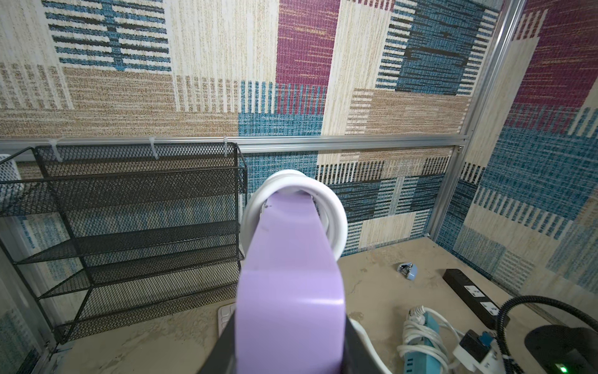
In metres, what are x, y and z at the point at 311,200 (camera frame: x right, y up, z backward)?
(0.015, -0.012, -0.138)

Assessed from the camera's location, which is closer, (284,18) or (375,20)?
(284,18)

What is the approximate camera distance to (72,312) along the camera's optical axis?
0.45 m

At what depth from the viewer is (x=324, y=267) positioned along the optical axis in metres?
0.07

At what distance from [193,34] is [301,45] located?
202 millimetres

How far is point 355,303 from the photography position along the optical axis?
0.55 metres

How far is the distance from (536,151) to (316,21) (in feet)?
2.28

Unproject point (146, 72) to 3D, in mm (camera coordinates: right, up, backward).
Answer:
(-232, 166, -340)

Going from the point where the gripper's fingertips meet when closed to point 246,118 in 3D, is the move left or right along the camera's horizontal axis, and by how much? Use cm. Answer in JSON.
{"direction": "left", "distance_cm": 9.0}

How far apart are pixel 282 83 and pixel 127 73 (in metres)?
0.27

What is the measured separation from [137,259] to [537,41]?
1.13 metres

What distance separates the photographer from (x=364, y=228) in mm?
737

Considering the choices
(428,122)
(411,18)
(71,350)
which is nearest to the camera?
(71,350)

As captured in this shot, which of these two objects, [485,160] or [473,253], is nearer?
[485,160]

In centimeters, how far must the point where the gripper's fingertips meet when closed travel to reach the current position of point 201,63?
38.8

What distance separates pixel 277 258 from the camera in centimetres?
7.8

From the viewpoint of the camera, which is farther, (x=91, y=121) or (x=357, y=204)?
(x=357, y=204)

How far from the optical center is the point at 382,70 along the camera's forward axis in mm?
536

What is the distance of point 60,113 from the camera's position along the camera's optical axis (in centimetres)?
32.3

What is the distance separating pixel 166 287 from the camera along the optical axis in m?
0.48

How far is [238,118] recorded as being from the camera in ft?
1.41

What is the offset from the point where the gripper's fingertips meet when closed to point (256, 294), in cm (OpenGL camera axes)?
(-1.1, 1.7, 2.8)

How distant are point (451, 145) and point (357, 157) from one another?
1.186 ft

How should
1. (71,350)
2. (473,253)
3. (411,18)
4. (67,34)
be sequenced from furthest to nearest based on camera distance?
(473,253) → (411,18) → (71,350) → (67,34)

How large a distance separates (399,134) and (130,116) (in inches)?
26.33

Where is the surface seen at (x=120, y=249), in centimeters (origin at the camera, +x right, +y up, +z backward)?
(-33.1, -12.4, -41.0)

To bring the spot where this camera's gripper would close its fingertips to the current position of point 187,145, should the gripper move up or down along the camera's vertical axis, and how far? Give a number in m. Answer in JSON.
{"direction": "up", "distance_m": 0.115}
